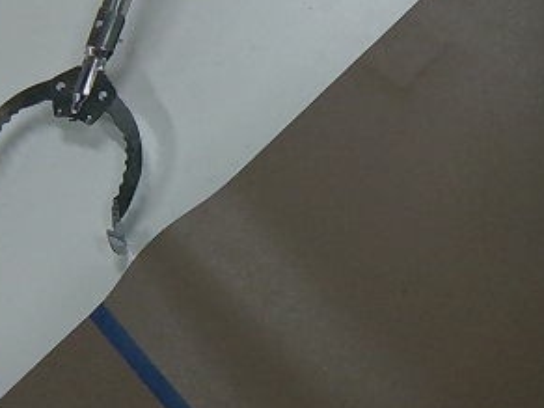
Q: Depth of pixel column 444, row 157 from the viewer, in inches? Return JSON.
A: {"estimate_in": 17.7}
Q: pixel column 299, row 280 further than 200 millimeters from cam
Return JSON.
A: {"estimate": true}
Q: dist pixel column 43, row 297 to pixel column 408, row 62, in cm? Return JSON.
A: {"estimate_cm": 30.3}
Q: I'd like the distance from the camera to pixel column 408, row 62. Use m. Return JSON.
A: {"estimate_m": 0.475}
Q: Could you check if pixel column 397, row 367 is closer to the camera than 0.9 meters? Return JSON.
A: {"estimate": true}
